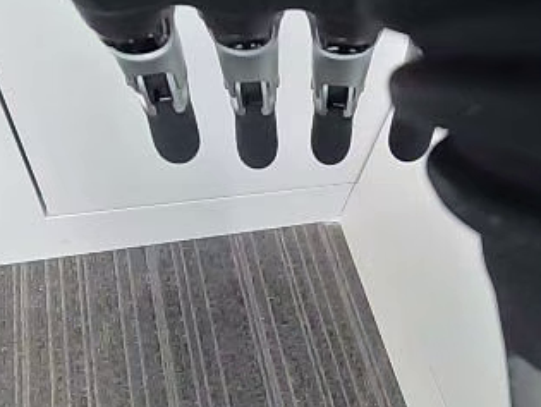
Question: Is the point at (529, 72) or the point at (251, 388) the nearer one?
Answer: The point at (529, 72).

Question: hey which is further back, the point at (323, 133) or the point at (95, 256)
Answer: The point at (95, 256).

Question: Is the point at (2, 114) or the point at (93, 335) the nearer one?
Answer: The point at (2, 114).

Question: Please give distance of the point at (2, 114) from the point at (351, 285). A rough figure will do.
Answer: 47 cm.

